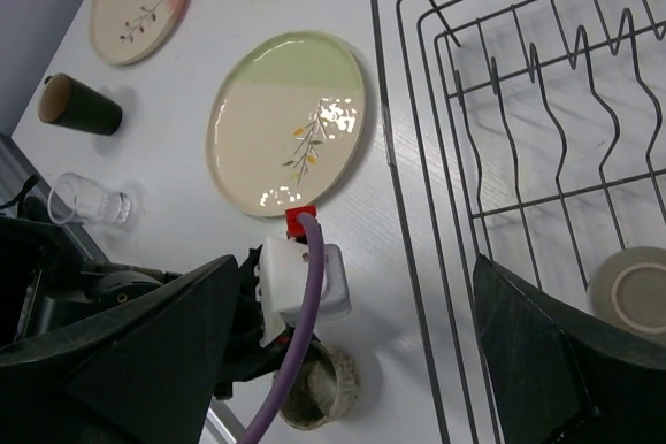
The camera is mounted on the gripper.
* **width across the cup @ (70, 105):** 5.7 centimetres
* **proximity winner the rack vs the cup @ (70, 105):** The rack
